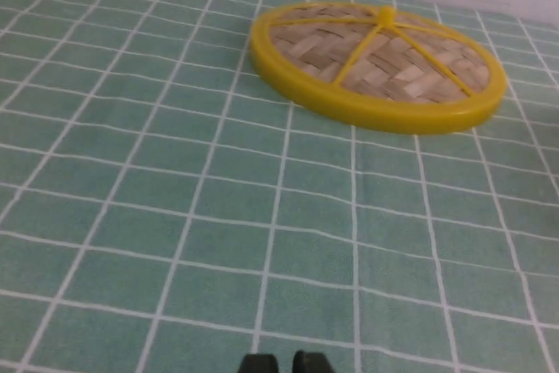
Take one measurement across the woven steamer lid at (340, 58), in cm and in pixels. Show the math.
Physical size ≈ 21.1 cm
Opposite edges: (252, 38), (502, 95)
Apparent size = √((502 - 252)² + (95 - 38)²) = 256 px
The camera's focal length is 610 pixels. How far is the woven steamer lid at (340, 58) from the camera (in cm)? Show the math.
Distance from the camera = focal length × physical size / apparent size = 610 × 21.1 / 256 = 50.3 cm
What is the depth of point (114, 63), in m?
0.493
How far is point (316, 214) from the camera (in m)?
0.373
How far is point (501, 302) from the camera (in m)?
0.335
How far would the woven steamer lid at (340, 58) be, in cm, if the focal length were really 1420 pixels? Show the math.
Distance from the camera = focal length × physical size / apparent size = 1420 × 21.1 / 256 = 117.0 cm
